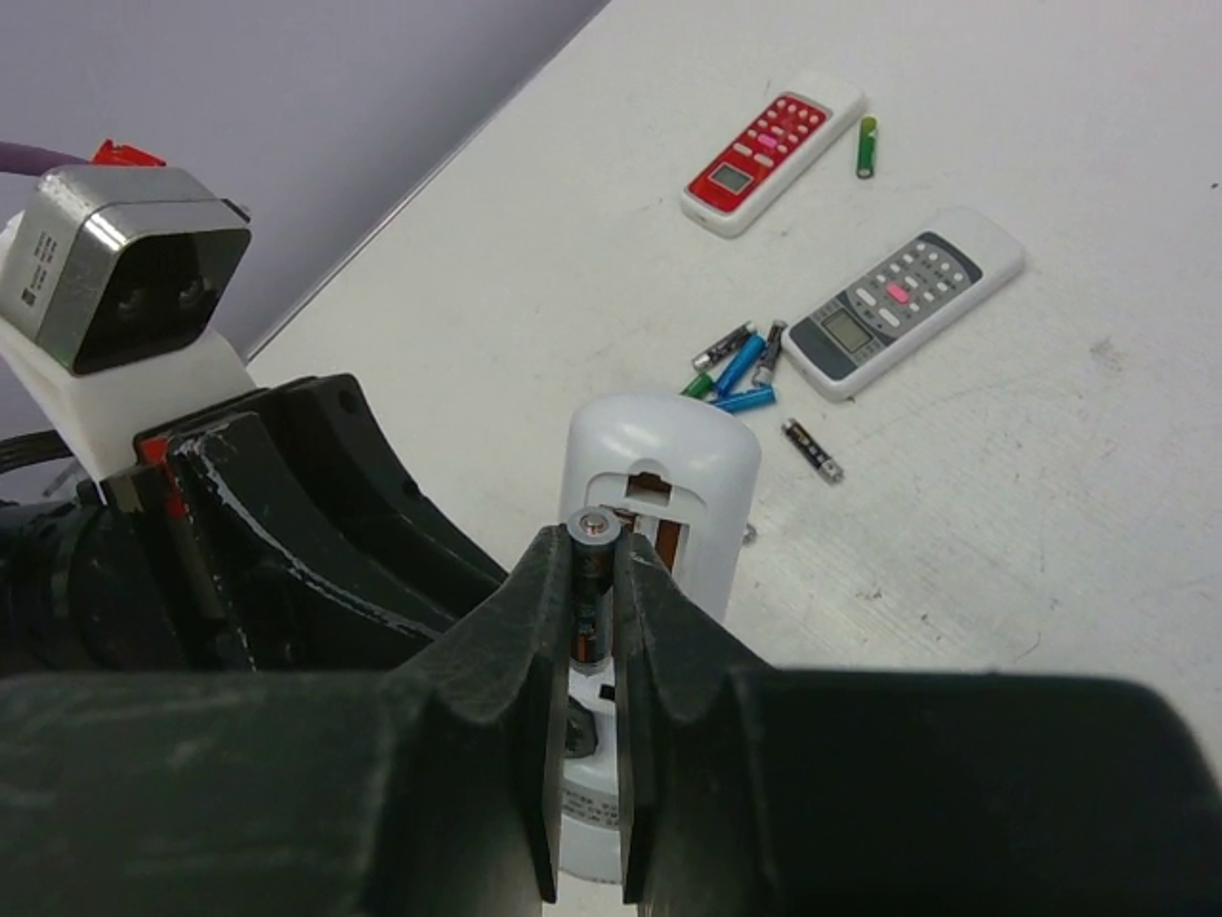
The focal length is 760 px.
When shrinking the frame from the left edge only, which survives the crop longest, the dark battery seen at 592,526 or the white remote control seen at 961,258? the white remote control
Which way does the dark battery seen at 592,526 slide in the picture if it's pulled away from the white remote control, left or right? left
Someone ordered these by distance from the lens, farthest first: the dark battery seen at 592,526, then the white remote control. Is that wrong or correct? wrong
